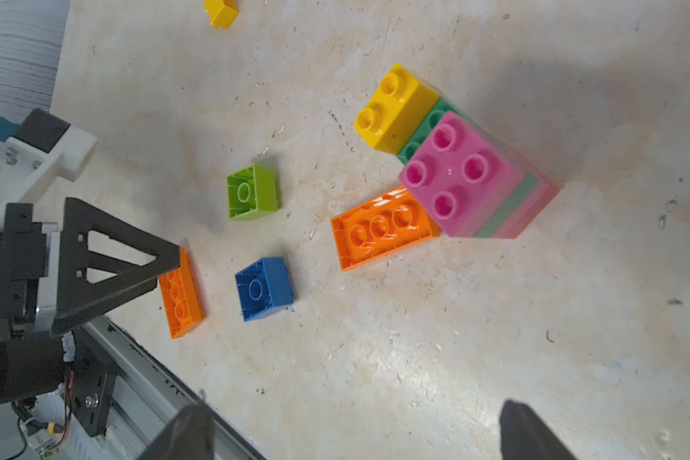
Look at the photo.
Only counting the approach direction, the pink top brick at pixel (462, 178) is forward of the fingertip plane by 7.2cm.
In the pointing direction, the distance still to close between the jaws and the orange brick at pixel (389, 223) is 14.1cm.
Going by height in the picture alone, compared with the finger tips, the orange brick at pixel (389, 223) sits higher.
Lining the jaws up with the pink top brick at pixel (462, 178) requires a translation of 3.6cm right and 1.7cm up.
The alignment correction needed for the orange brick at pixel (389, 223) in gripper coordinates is 1.6cm right and 4.6cm down.
